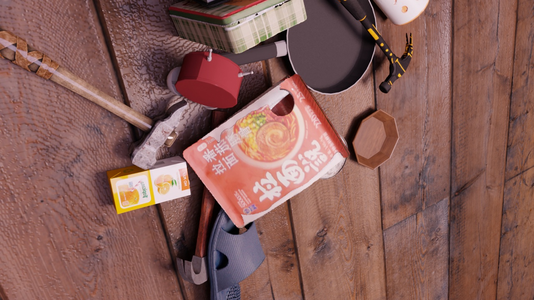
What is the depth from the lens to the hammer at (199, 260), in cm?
65.6
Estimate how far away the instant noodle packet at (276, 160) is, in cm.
62.9
